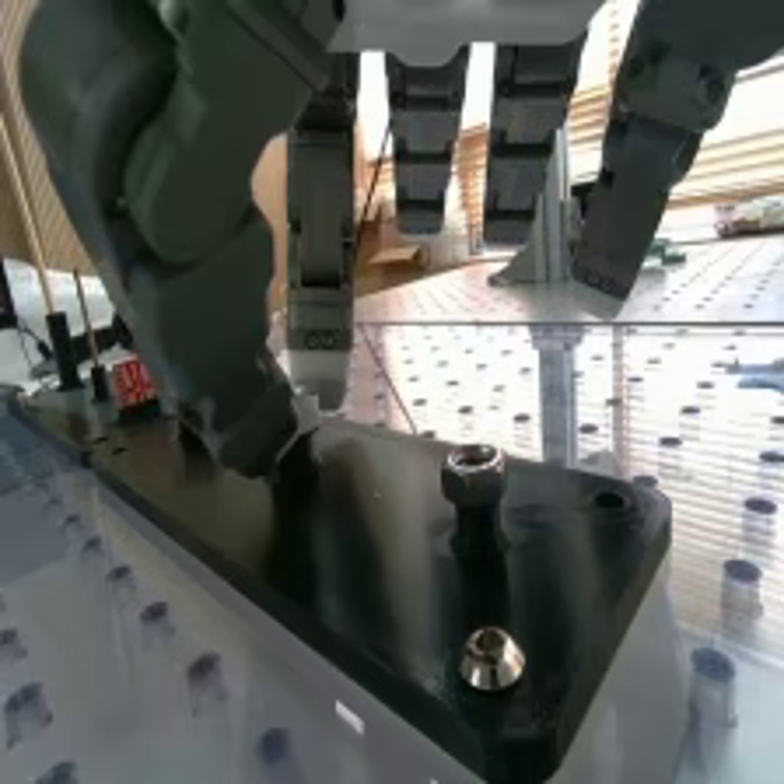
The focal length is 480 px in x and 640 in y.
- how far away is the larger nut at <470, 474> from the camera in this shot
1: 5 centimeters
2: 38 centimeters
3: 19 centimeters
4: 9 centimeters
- 4
